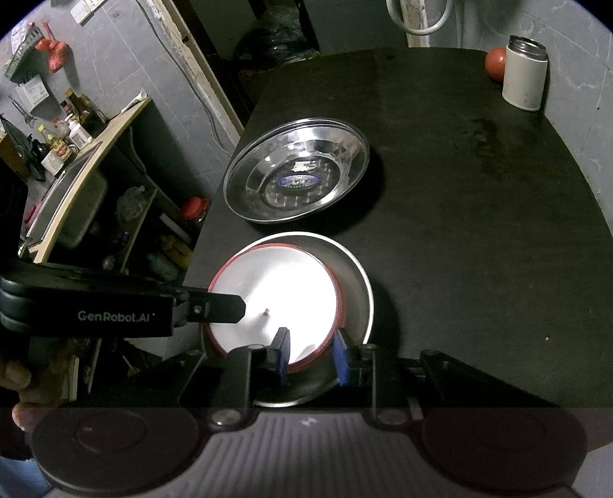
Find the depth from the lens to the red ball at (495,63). About 0.290 metres
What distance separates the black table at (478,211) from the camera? About 0.233 metres
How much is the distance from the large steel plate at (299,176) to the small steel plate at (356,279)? About 0.176 metres
